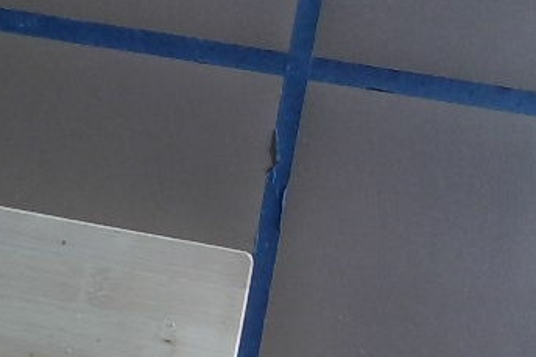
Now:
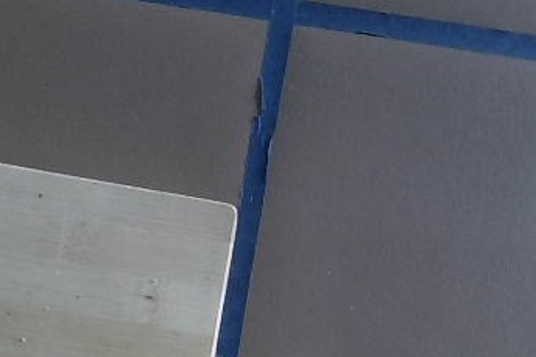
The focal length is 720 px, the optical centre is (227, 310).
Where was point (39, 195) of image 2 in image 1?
[62, 242]
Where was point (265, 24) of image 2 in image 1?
[280, 79]
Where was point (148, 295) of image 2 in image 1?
[167, 339]
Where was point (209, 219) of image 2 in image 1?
[226, 266]
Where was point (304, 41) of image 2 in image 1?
[318, 96]
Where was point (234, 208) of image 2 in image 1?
[250, 255]
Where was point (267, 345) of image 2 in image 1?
out of view
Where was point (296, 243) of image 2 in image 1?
[309, 289]
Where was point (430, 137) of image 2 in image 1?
[438, 189]
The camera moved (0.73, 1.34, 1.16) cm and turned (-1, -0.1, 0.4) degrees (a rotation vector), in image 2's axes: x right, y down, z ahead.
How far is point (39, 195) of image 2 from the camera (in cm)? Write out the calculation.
In image 1: (62, 242)
Lens distortion: small
With the camera's turn undone = (62, 242) rotated by (1, 0.1, -0.4) degrees = (63, 230)
Parallax in y = 230 - 195 = 35 px
Pixels from centre = 230 - 310 = -80 px
Depth = (focal length × move down - pixels from centre × move ahead) / parallax = (720 × 1.34 - (-80) × 1.16) / 35 = (964.8 - (-92.8)) / 35 = 1057.6 / 35 = 30.2 cm
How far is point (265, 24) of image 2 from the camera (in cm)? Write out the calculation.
In image 1: (280, 79)
Lens distortion: small
With the camera's turn undone = (280, 79) rotated by (1, 0.1, -0.4) degrees = (280, 65)
Parallax in y = 65 - 24 = 41 px
Pixels from centre = 65 - 310 = -245 px
Depth = (focal length × move down - pixels from centre × move ahead) / parallax = (720 × 1.34 - (-245) × 1.16) / 41 = (964.8 - (-284.2)) / 41 = 1249 / 41 = 30.5 cm
